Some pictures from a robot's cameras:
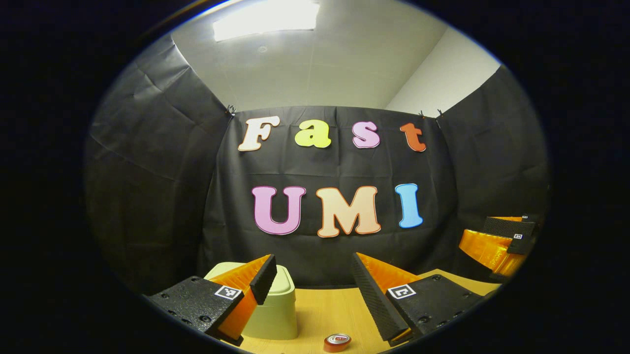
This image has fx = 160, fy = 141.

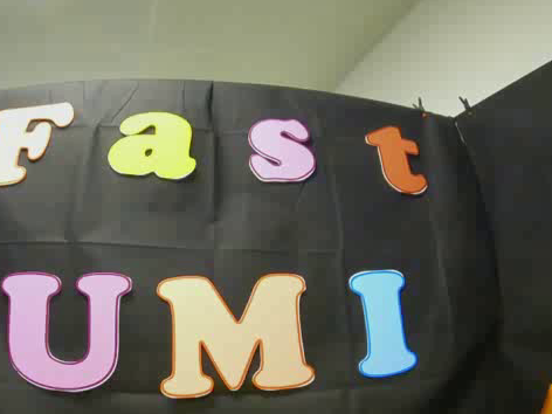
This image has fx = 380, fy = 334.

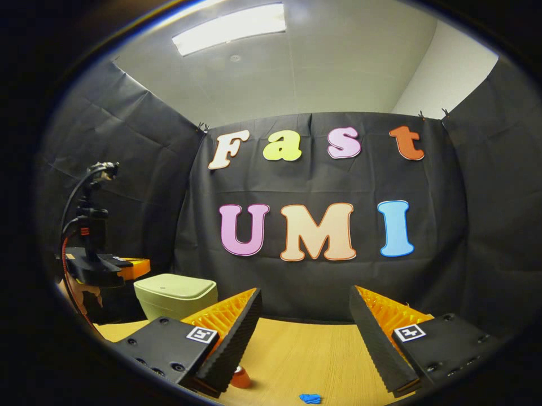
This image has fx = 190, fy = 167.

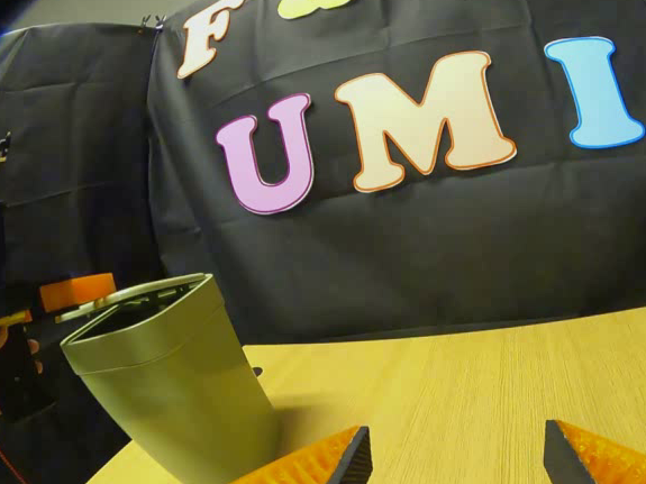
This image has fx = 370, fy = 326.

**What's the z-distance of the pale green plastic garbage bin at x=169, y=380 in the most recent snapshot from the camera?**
34.4cm

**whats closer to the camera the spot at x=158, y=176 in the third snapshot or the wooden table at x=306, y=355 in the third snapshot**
the wooden table at x=306, y=355 in the third snapshot

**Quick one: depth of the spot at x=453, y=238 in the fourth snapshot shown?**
73.6cm

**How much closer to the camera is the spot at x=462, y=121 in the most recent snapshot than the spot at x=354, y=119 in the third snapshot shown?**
33.7cm

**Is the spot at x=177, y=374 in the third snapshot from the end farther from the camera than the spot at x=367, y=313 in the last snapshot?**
no

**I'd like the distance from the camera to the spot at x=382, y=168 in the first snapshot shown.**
84.0cm

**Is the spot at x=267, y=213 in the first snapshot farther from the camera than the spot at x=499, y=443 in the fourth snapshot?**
yes

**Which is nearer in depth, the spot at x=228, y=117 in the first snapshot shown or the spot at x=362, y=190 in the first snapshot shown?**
the spot at x=362, y=190 in the first snapshot shown

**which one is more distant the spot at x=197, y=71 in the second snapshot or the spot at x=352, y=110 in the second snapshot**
the spot at x=197, y=71 in the second snapshot

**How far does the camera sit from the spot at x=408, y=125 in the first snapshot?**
93.0cm

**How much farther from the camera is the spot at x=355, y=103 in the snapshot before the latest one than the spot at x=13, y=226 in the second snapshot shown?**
154.2cm

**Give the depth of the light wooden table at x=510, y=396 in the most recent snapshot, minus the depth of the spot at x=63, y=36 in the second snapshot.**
-130.1cm

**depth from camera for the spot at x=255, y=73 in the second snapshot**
233.9cm

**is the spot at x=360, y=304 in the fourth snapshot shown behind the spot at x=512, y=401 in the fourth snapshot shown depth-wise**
yes

